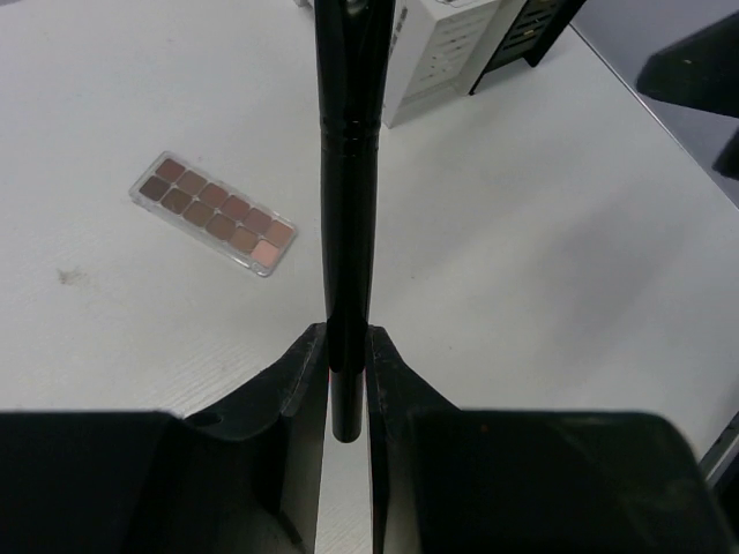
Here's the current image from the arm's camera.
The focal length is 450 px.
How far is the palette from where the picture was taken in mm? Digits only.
372
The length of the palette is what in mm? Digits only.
132
